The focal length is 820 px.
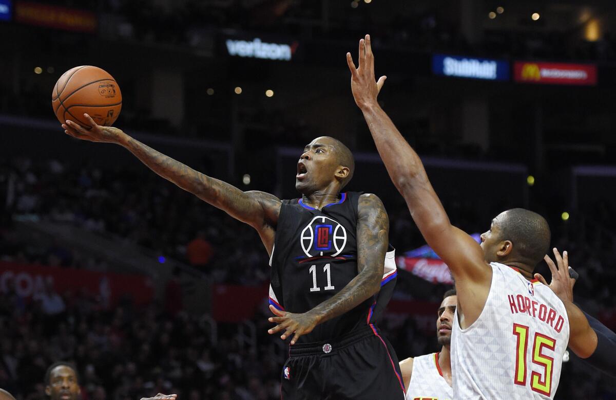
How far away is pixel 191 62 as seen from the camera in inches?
1062

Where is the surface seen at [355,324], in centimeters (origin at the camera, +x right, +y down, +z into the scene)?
(25, 65, 429)

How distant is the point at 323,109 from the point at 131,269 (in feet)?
50.2

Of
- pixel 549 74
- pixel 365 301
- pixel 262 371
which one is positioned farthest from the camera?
pixel 549 74

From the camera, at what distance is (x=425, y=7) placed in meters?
32.2

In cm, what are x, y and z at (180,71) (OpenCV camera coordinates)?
(-424, -425, 2739)

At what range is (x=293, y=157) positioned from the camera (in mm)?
26359

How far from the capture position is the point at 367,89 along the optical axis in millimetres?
3734

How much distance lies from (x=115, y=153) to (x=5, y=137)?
3.14 m

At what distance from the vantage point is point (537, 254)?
3664mm

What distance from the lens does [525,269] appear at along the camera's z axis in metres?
3.68

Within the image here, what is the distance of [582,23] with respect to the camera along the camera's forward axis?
33.2m

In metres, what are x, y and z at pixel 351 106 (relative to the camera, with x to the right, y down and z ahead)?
(1.65, -3.54, 31.31)

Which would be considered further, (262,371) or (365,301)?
(262,371)

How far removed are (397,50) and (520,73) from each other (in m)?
4.54

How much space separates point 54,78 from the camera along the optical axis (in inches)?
1075

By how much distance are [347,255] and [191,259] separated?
46.1 feet

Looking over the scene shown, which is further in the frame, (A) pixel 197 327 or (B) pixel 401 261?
(B) pixel 401 261

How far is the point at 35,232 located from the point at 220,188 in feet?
46.8

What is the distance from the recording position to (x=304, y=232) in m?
4.39

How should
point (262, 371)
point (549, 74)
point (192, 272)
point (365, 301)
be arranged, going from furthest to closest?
point (549, 74) > point (192, 272) > point (262, 371) > point (365, 301)

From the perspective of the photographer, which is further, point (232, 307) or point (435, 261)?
point (435, 261)

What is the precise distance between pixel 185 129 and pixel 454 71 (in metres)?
9.13
